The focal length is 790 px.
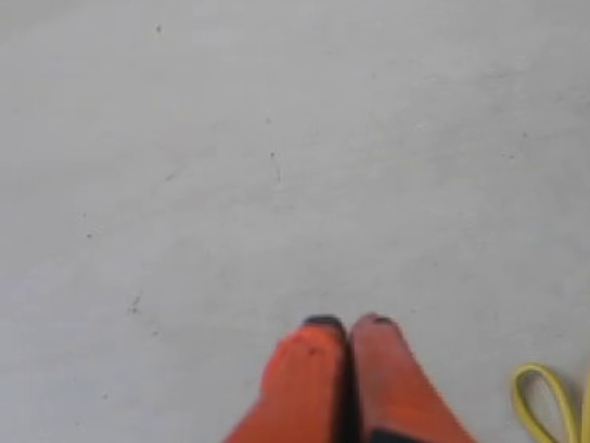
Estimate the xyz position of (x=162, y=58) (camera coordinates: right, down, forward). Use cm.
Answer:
(-6.9, -8.5, 41.1)

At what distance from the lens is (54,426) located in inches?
13.59

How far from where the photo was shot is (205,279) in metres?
0.364

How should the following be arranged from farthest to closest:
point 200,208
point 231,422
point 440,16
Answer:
point 440,16
point 200,208
point 231,422

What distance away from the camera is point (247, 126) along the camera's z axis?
1.290 feet

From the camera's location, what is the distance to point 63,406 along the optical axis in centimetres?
34.8

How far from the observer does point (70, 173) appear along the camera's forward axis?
38.9 cm

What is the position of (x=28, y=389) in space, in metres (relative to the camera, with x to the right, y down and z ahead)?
(-0.112, 0.070, 0.352)

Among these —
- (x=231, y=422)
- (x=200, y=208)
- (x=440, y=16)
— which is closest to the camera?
(x=231, y=422)

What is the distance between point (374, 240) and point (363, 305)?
0.101ft

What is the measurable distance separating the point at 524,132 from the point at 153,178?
18.2 cm

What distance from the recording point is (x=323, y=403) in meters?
0.091

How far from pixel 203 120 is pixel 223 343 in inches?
4.46

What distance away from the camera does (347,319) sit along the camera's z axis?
35.3 cm

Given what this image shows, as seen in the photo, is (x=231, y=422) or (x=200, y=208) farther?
(x=200, y=208)

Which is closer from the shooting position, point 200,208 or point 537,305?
point 537,305

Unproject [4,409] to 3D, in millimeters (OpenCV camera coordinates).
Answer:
(-121, 78, 349)

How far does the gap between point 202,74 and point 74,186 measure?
8.4cm

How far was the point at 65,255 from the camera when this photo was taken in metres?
0.373

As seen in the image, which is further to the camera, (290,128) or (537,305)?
(290,128)

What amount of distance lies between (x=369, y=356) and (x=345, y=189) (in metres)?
0.278

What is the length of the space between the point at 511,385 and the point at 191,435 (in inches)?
5.30

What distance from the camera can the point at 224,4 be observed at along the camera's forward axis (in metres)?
0.423
